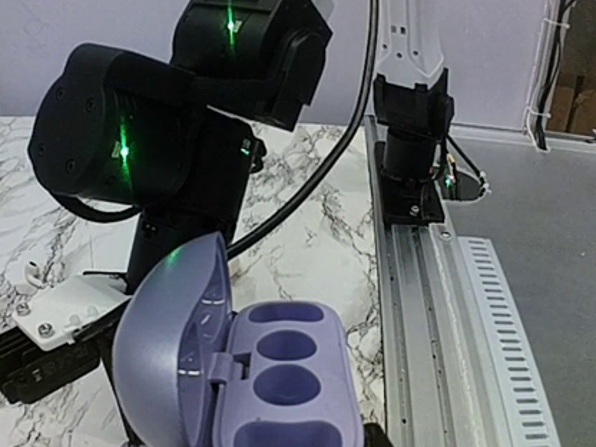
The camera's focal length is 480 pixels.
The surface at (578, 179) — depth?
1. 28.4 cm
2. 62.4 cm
2.

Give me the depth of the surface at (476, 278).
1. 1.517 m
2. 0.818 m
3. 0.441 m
3.

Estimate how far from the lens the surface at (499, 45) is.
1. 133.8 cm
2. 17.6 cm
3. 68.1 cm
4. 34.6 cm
3.

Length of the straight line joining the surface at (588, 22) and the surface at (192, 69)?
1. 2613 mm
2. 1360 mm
1.

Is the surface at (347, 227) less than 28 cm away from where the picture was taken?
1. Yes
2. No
2.

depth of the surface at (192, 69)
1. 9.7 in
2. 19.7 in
1.

